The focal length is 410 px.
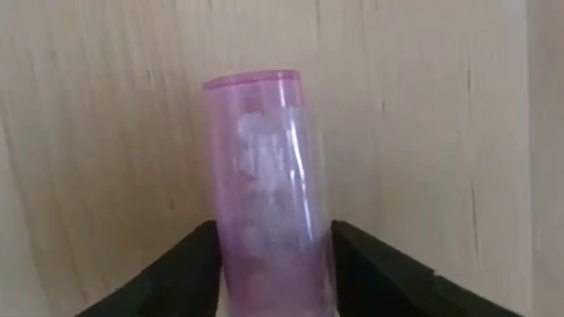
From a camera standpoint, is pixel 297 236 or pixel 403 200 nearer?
pixel 297 236

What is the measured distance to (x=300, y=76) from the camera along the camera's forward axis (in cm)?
10.3

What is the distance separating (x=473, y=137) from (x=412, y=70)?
28 millimetres

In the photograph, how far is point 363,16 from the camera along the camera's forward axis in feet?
0.369

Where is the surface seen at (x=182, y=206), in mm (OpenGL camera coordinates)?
(-26, -13, -105)

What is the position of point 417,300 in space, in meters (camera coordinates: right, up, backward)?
(0.022, -0.023, -0.067)

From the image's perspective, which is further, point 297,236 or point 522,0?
point 522,0

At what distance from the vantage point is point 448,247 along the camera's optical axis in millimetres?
126

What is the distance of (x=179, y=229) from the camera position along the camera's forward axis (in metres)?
0.105

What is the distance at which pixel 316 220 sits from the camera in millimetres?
99

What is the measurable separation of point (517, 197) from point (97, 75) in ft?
0.411

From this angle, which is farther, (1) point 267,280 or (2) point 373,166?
(2) point 373,166

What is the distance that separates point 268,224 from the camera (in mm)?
93

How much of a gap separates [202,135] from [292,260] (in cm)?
3.9

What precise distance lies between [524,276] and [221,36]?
118 mm

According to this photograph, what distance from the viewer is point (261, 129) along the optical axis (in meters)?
0.093

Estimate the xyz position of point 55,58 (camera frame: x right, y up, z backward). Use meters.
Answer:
(-0.055, 0.024, -0.094)

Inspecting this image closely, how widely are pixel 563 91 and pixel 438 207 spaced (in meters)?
0.051

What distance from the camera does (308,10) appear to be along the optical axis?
0.109 meters

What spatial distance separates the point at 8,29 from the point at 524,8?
0.138 meters

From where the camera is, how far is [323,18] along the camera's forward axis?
0.360ft
